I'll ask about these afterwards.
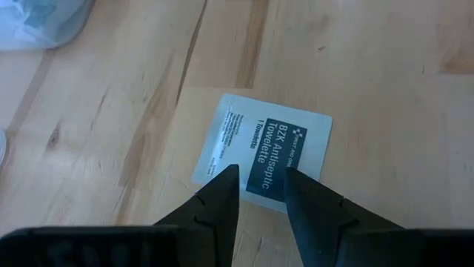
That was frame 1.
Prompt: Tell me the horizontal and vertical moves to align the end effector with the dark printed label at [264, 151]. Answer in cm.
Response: Adjust 0.2 centimeters right and 0.8 centimeters up.

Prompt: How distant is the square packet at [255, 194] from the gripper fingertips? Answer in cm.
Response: Roughly 0.9 centimeters.

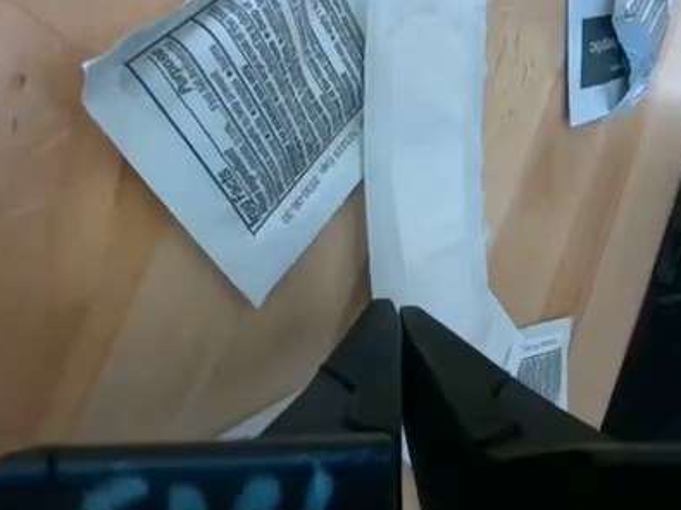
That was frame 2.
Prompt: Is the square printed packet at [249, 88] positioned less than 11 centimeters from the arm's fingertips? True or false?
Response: true

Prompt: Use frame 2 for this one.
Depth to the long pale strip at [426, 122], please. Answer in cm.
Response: Roughly 11.7 centimeters.

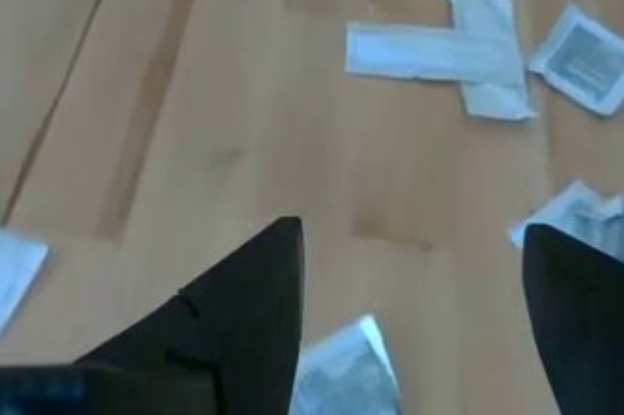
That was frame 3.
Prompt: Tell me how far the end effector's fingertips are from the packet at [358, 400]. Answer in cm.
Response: Something like 12.5 centimeters.

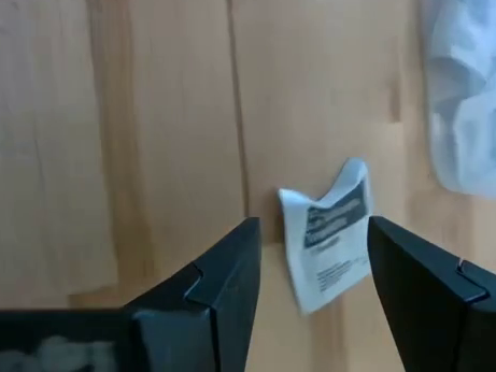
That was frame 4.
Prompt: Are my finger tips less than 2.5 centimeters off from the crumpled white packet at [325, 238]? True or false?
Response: false

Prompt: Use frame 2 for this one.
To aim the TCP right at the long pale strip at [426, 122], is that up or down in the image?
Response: Direction: up.

